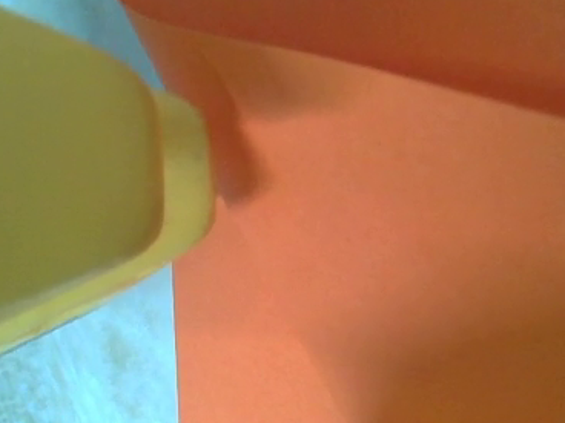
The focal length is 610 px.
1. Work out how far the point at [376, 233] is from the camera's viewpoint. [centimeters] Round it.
7 cm
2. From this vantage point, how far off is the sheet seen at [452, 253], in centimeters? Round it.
7 cm
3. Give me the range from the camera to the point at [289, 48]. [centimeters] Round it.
8 cm
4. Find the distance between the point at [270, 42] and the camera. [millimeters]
85 mm
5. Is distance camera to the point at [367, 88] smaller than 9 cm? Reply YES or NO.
YES
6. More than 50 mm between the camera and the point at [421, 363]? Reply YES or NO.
YES
